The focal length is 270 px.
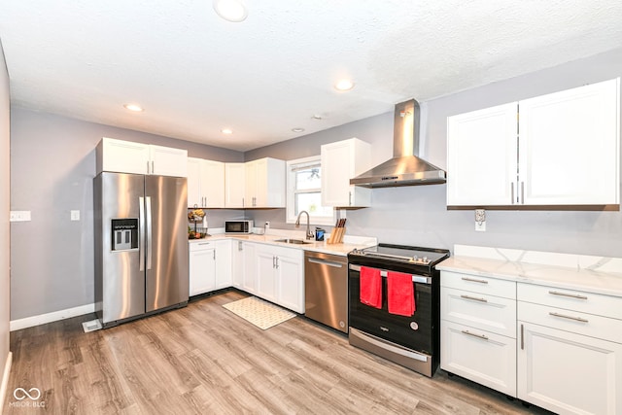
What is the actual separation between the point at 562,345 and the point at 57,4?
11.7ft

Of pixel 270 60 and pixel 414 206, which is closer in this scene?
pixel 270 60

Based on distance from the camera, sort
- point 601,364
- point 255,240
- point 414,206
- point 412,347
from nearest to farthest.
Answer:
point 601,364 < point 412,347 < point 414,206 < point 255,240

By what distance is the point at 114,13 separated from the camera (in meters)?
1.54

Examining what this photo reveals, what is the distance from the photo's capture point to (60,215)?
10.5 feet

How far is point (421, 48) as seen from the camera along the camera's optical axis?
1.90 m

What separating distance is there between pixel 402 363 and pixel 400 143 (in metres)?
2.12

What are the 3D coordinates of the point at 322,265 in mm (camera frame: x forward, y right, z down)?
(2941, 124, 646)

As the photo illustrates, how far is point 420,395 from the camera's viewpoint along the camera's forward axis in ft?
6.33

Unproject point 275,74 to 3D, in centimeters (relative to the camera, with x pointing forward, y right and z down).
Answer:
(226, -30, -113)

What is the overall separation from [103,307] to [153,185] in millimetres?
1447

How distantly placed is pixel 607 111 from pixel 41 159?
5221 millimetres

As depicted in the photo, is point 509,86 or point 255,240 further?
point 255,240

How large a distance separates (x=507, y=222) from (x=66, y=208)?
4786 mm

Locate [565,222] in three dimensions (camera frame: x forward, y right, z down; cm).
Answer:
(207, 198, 11)

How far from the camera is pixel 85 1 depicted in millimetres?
1460

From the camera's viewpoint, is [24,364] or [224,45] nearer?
[224,45]

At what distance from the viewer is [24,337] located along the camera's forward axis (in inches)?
107

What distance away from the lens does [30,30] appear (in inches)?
66.5

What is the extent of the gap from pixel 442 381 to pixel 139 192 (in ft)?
11.7

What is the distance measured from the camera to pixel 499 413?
176 cm

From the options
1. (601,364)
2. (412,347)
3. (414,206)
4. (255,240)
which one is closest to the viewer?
(601,364)

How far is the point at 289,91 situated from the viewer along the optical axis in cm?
261
